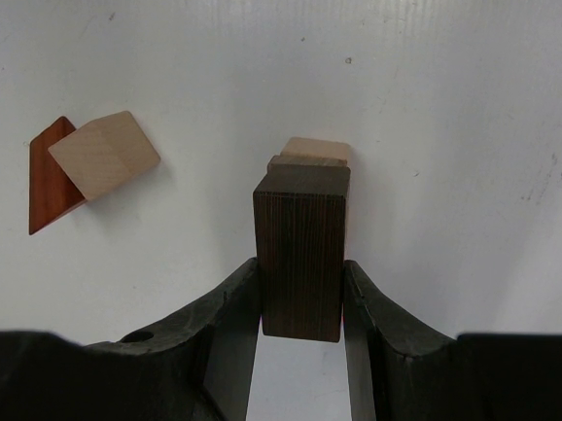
Copying the photo's arrangement of the dark block located at (x=301, y=249) and the red wedge located at (x=44, y=179) onto a shelf, which side would the red wedge located at (x=44, y=179) occupy, left or right?
left
Suppose the red wedge located at (x=44, y=179) stays put and the dark block located at (x=301, y=249) is blown away from it. Would the dark block located at (x=301, y=249) drift to the right in the photo?
yes
Does reaching the dark block located at (x=301, y=249) with the camera take a longer move than reaching the red wedge located at (x=44, y=179)?
no
